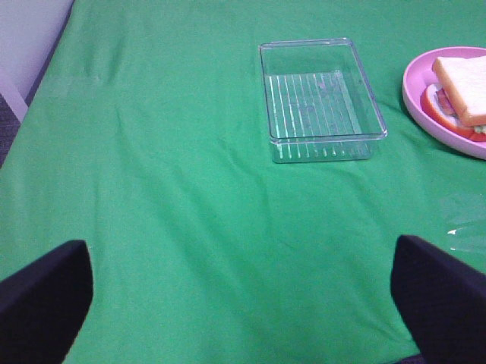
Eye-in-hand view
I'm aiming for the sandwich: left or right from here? right
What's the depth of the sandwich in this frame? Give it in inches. 18.4 inches
